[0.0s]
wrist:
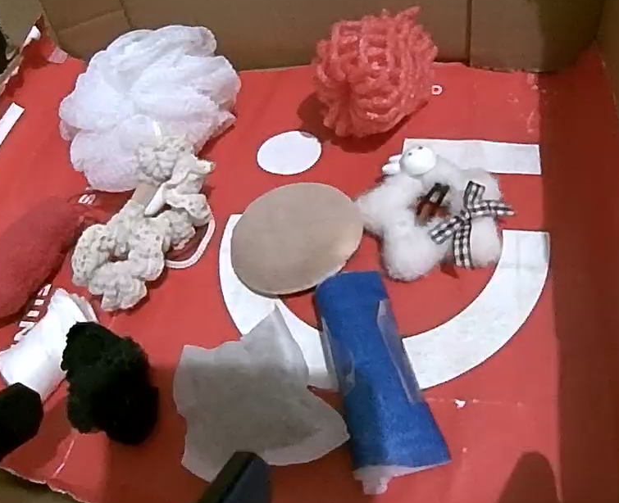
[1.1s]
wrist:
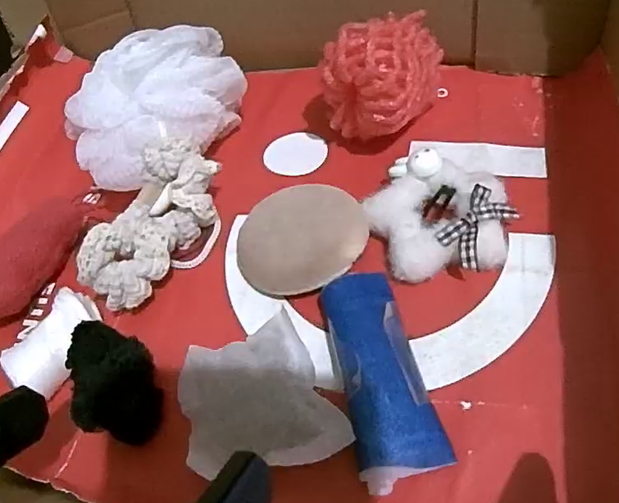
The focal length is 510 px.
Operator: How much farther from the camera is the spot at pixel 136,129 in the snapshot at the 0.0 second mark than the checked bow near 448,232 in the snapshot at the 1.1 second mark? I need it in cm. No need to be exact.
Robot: 4 centimeters
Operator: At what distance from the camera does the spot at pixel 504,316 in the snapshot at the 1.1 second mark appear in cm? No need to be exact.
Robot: 17 centimeters
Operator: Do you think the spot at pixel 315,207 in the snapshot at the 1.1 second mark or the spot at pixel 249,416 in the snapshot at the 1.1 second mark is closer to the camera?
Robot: the spot at pixel 249,416 in the snapshot at the 1.1 second mark
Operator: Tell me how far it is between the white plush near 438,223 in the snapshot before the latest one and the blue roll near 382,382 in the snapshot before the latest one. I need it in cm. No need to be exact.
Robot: 7 centimeters
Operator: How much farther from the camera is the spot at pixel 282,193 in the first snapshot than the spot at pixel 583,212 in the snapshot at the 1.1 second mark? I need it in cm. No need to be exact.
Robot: 3 centimeters
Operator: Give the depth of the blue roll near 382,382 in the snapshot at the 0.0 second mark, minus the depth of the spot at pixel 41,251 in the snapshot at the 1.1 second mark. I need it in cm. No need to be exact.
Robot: -7 centimeters
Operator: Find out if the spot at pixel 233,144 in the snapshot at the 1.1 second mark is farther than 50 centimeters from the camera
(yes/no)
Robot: no
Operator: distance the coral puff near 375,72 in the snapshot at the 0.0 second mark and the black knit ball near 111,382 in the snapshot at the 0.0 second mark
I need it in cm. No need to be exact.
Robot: 15 centimeters
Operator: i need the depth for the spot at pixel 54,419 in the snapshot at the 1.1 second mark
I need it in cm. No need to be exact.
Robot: 18 centimeters
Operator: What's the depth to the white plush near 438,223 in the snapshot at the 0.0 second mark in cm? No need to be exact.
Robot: 19 centimeters
